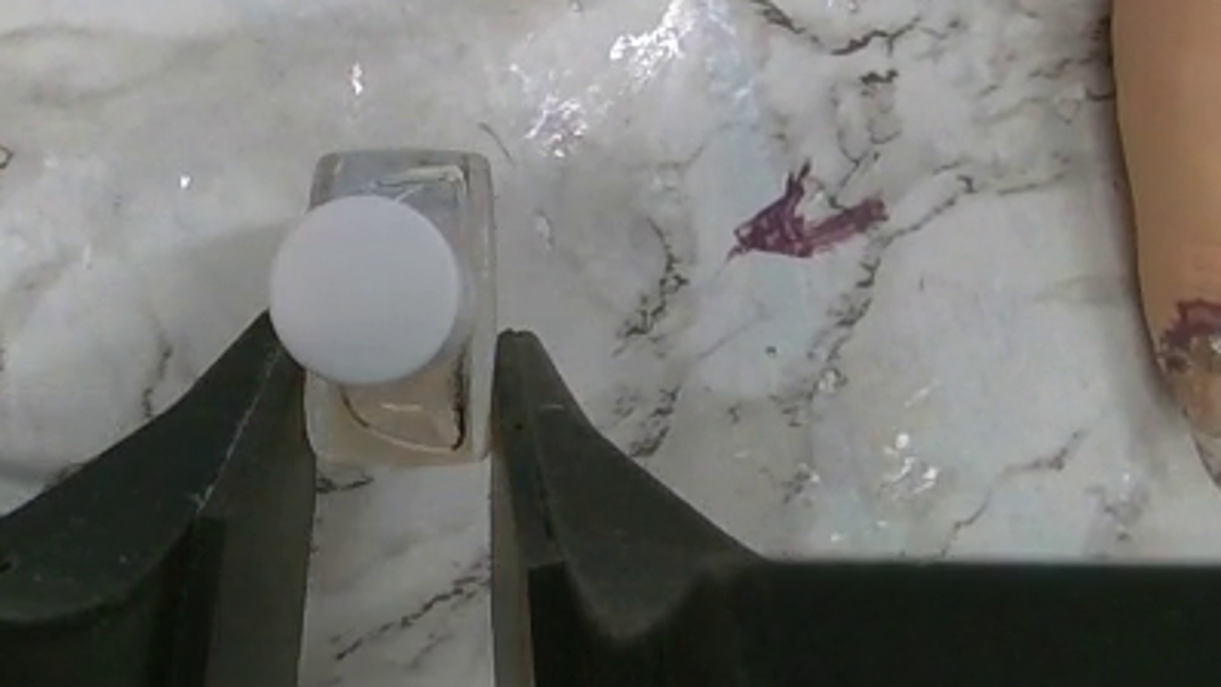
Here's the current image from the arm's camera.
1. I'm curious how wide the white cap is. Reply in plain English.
A gripper closing on the white cap needs an opening of about 1.5 cm.
